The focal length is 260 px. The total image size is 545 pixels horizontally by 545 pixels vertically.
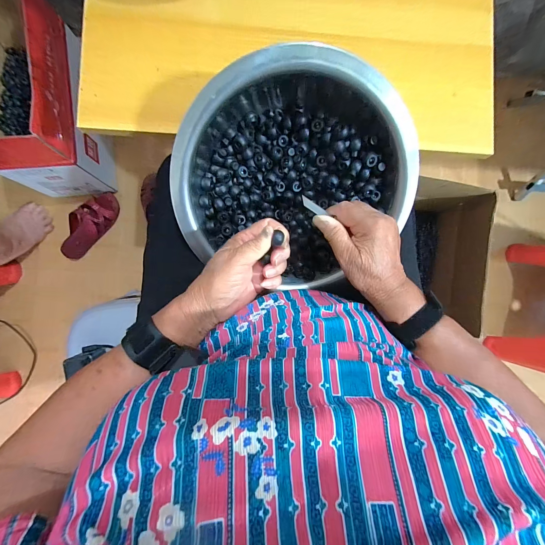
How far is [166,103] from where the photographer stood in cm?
36.5

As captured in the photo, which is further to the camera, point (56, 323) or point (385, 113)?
point (56, 323)

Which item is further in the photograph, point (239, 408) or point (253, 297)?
point (253, 297)

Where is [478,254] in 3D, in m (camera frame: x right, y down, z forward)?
(0.509, -0.045, 0.634)

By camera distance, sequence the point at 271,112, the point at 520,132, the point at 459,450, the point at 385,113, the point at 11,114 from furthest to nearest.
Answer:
the point at 520,132, the point at 11,114, the point at 271,112, the point at 385,113, the point at 459,450

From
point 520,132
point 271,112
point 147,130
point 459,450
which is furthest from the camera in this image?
point 520,132

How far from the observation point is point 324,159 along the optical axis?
339 mm

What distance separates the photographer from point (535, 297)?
0.85m

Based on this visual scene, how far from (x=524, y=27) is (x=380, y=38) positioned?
0.65 metres

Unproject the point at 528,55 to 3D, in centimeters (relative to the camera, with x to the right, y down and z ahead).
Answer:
(82.0, -69.7, 82.5)

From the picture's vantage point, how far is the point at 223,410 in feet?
0.53

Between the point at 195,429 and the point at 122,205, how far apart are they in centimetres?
88.5

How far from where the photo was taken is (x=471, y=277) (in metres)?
0.65

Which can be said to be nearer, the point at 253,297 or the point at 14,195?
the point at 253,297

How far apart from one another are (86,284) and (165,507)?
0.91 meters

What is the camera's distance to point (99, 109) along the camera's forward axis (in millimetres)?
357

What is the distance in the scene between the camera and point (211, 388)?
18.2 centimetres

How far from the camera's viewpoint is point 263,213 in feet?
1.23

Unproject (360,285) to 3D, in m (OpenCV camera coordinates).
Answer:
(0.099, 0.014, 0.291)

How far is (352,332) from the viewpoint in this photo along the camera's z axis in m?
0.26

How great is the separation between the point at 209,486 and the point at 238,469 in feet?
0.05

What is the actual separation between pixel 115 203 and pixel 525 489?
1.00m

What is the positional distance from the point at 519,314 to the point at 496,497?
43.39 inches
